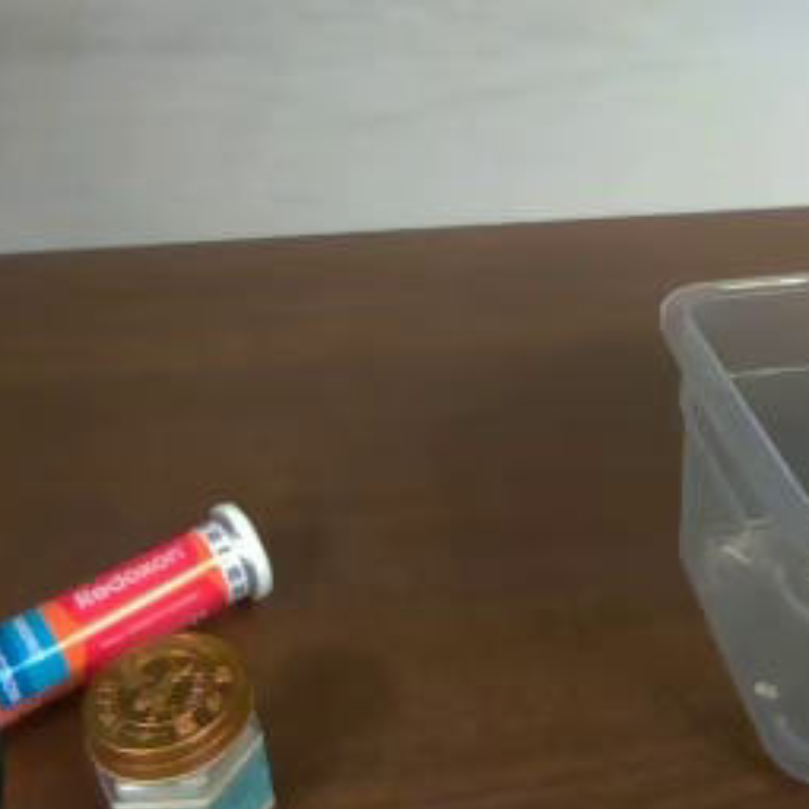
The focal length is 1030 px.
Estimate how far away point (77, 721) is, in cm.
30.7
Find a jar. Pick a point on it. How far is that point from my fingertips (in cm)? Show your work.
Where the fingertips would meet: pixel (495, 709), depth ≈ 9.5 cm
Jar: pixel (172, 734), depth ≈ 24.3 cm
Forward = object depth − fingertip depth = 24.3 − 9.5 = 14.8 cm
Right of the fingertips ≈ -7.8 cm
Down from the fingertips ≈ 5.9 cm
Straight-line distance = √(forward² + right² + down²) = √(14.8² + (-7.8)² + 5.9²) = 17.7 cm
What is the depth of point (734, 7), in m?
0.583
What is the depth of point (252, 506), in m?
0.397
